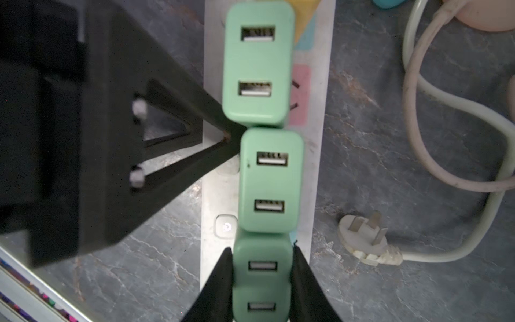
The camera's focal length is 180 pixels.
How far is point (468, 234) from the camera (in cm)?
15.4
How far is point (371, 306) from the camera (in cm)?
16.5
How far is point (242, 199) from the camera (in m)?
0.076
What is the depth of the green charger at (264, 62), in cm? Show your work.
True size: about 2.6 cm
Edge pixels: (224, 61), (291, 64)
Size in pixels = sqrt((291 - 224)^2 + (64 - 61)^2) = 67 px
Distance = focal length * true size / size in pixels = 180 * 2.6 / 67 = 7.0 cm
